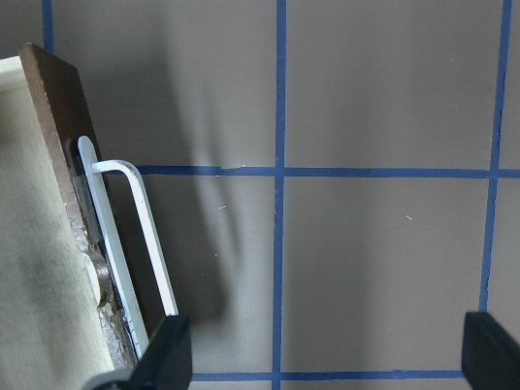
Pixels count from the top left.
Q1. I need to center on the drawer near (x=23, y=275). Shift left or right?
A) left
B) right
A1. A) left

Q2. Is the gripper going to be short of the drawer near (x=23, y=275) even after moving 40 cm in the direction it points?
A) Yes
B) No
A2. B) No

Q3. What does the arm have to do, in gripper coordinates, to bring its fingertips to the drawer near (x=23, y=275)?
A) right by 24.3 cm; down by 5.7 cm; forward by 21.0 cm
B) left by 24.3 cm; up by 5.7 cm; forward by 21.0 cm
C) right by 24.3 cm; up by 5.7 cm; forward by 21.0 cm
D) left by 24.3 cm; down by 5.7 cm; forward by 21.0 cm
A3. D) left by 24.3 cm; down by 5.7 cm; forward by 21.0 cm

